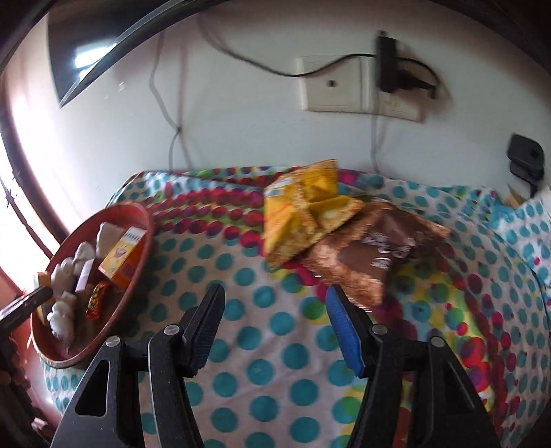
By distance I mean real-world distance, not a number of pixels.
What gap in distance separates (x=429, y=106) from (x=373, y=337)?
0.32 metres

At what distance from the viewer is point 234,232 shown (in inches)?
11.07

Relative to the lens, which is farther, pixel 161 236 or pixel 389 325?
pixel 161 236

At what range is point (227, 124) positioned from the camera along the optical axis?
31.8cm

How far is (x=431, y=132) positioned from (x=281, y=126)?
0.24 m

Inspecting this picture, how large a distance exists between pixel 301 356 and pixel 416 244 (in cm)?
14.0

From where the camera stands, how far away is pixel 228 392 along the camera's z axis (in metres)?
0.14

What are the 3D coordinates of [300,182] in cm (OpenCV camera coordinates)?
(3.4, -6.8, 26.9)

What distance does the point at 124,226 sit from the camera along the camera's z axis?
0.34 meters

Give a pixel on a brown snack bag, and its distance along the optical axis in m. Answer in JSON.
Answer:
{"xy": [371, 255], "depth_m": 0.172}

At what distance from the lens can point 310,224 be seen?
0.21 meters

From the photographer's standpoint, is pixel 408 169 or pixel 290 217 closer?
pixel 290 217

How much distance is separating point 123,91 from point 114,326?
452 millimetres

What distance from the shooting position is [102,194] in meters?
0.58

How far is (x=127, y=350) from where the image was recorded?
0.199 feet

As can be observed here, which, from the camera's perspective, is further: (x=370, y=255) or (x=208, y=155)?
(x=208, y=155)

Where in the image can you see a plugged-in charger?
(387, 64)

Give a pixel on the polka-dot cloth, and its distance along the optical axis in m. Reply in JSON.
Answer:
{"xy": [261, 345], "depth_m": 0.174}

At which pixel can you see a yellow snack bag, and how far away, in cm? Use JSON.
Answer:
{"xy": [299, 213], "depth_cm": 21.0}

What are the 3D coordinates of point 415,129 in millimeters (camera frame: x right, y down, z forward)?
(208, -156, 234)

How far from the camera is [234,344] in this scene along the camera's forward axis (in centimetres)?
17.6
